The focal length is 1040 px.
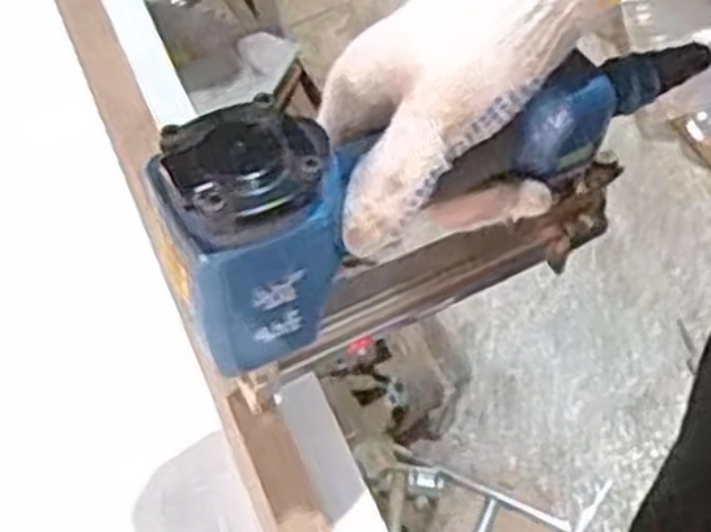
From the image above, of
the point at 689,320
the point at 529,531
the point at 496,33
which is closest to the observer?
the point at 496,33

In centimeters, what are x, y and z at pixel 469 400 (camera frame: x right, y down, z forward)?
(15.9, 18.6, 144.9)

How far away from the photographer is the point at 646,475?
136.5cm

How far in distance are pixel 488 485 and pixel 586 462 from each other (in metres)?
0.135

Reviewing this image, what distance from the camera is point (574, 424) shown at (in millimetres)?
1420

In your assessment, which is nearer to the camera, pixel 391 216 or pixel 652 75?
pixel 391 216

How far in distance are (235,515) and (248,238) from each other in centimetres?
17.6

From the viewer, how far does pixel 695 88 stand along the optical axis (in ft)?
5.264

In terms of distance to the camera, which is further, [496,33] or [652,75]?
[652,75]

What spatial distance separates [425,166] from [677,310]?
118.7 cm

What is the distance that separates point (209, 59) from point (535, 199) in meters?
1.277

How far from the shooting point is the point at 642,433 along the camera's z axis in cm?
139.7

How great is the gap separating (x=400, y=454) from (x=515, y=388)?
0.644ft

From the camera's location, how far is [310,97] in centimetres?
169.9

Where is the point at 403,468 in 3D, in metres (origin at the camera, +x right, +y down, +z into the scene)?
(0.063, 0.263, 1.367)

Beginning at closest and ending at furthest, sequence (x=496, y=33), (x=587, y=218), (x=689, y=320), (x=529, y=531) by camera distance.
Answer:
(x=496, y=33), (x=587, y=218), (x=529, y=531), (x=689, y=320)

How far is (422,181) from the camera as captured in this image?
388mm

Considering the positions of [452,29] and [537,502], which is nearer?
[452,29]

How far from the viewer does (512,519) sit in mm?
1346

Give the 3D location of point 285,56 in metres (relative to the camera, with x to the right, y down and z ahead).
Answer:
(-0.114, -0.343, 1.698)

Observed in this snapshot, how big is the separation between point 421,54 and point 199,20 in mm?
1447

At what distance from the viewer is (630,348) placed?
1.474 metres

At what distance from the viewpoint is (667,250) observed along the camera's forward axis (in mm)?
1537
